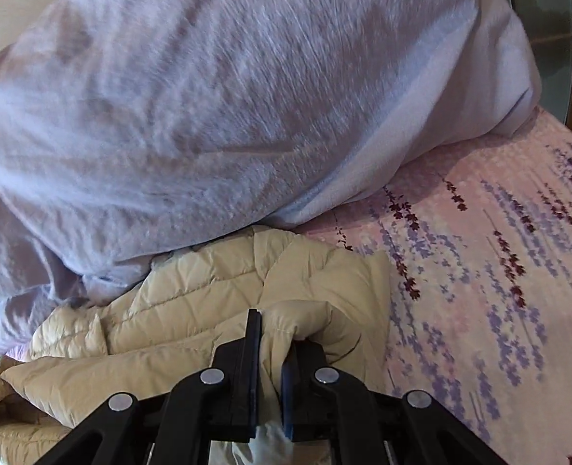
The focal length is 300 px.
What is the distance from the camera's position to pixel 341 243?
0.267 metres

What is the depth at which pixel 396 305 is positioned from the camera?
21.4 cm

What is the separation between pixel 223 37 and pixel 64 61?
0.421 feet

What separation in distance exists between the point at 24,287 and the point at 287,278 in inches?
15.53

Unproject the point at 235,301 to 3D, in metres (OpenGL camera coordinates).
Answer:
(-0.044, -0.059, -0.249)

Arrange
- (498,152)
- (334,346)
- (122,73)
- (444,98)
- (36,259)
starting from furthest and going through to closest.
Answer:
1. (36,259)
2. (498,152)
3. (444,98)
4. (122,73)
5. (334,346)

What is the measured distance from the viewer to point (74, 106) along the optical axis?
0.555 ft

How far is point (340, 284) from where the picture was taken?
20.2 cm

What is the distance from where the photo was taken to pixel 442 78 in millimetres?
182

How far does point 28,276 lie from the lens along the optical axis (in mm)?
304

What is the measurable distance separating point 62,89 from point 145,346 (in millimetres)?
248

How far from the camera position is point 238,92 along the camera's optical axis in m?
0.181

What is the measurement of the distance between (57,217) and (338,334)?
0.953ft

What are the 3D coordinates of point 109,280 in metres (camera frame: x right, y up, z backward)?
(-0.205, -0.055, -0.299)

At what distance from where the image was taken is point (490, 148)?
9.97 inches

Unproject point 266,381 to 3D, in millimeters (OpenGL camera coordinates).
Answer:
(-6, -47, -86)

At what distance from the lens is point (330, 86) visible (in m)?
0.193

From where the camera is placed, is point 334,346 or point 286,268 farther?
point 286,268

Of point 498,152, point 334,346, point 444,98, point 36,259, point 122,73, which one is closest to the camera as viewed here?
point 334,346

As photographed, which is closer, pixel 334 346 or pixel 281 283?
pixel 334 346

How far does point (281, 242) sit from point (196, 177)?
0.095 meters

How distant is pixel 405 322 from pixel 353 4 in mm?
226
